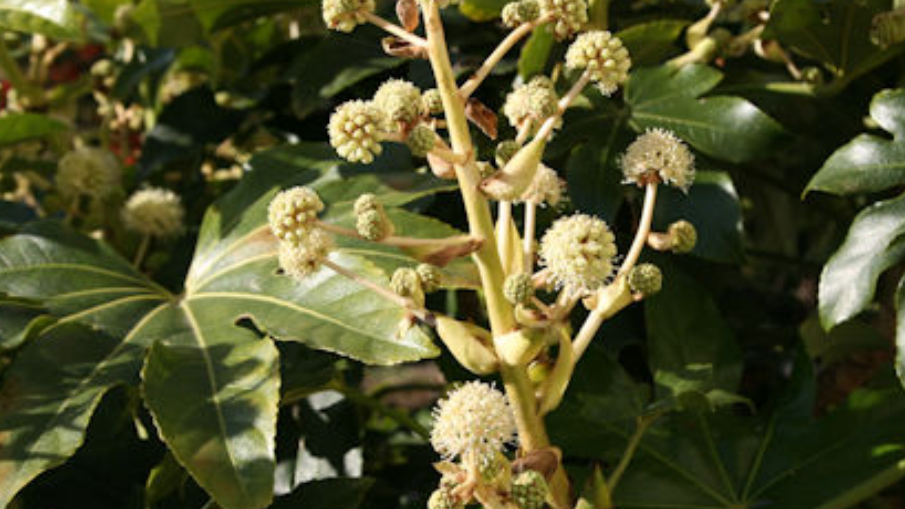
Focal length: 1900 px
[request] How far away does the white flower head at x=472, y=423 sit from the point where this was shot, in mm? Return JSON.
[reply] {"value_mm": 769}
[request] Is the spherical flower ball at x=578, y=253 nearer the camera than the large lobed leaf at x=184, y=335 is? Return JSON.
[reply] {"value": true}
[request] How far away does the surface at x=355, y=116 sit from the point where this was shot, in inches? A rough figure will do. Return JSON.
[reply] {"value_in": 31}
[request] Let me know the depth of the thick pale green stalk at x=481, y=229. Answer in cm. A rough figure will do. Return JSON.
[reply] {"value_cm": 81}
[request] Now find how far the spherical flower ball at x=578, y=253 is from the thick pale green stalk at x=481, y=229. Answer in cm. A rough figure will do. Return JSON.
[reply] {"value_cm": 6}
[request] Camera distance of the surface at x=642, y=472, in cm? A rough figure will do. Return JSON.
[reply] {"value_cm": 100}
